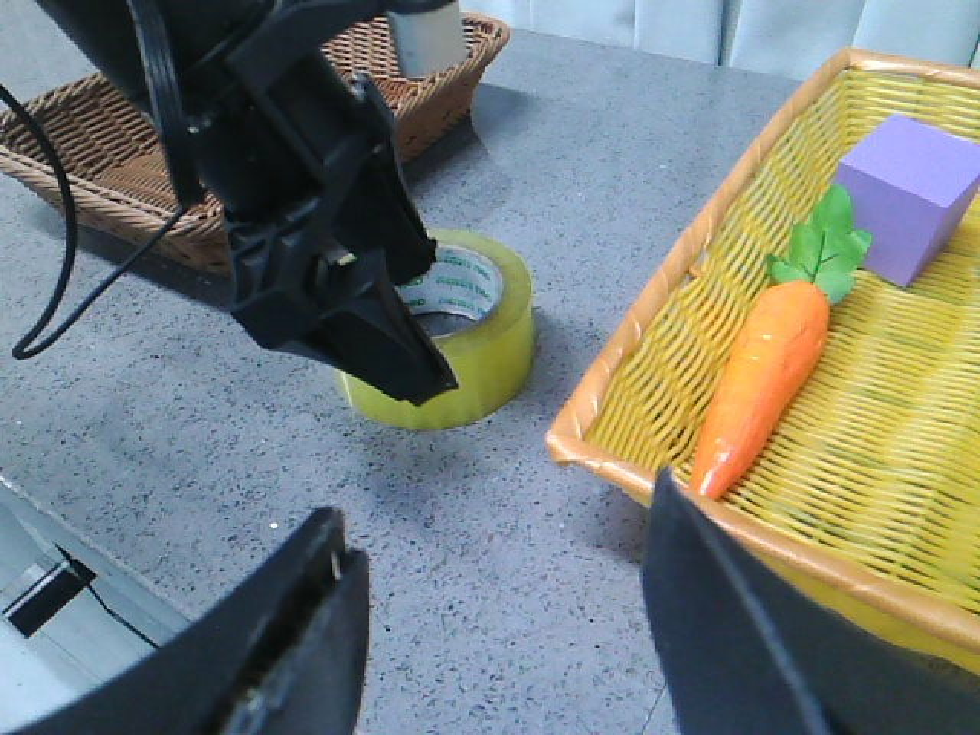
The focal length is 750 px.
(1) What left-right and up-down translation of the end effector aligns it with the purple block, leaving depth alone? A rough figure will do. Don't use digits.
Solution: twenty-two centimetres right, two centimetres up
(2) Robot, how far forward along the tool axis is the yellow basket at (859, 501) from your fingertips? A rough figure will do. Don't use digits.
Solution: nineteen centimetres
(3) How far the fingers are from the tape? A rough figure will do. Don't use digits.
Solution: thirty-one centimetres
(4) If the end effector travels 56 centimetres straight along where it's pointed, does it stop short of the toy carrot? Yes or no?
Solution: no
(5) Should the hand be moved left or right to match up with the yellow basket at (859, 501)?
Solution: right
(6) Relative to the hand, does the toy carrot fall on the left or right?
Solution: right
